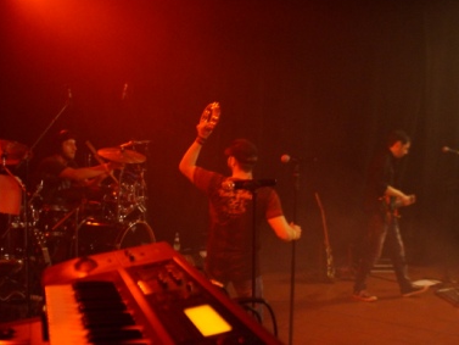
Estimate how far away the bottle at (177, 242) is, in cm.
685.5
